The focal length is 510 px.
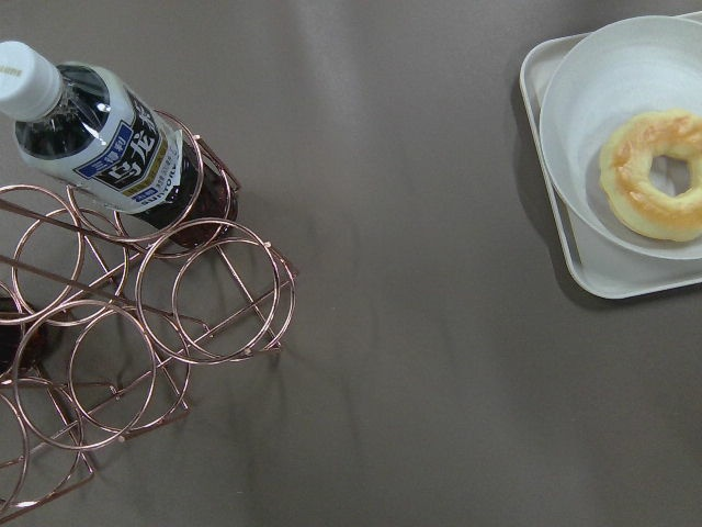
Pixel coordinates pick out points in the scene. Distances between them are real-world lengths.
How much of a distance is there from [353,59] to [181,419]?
13.17 inches

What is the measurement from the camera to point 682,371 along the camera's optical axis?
0.40 meters

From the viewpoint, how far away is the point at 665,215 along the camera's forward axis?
37.9 centimetres

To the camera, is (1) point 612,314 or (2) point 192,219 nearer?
(2) point 192,219

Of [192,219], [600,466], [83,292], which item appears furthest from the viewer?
[83,292]

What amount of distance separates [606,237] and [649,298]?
0.06 m

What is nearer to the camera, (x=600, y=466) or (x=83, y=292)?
(x=600, y=466)

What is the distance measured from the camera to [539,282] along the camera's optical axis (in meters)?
0.41

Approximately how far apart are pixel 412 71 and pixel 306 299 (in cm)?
21.6

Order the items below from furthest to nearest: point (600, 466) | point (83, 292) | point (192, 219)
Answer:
point (83, 292) > point (600, 466) > point (192, 219)

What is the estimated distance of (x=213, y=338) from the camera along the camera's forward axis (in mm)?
414

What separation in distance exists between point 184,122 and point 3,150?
0.16 metres

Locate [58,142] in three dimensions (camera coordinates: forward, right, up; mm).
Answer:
(248, -143, 61)

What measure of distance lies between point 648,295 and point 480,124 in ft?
0.63

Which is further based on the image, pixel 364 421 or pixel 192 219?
pixel 364 421

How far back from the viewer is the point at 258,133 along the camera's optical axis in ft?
1.44

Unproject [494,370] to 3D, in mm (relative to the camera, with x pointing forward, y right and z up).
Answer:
(401, 112, -82)

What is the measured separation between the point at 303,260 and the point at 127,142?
0.18 metres

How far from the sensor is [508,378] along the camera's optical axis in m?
0.40

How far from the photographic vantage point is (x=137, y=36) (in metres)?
0.46

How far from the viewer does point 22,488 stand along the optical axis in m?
0.40

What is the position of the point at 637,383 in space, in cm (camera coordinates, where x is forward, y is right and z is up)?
(39.5, 22.2, -9.1)

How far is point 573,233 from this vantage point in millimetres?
412
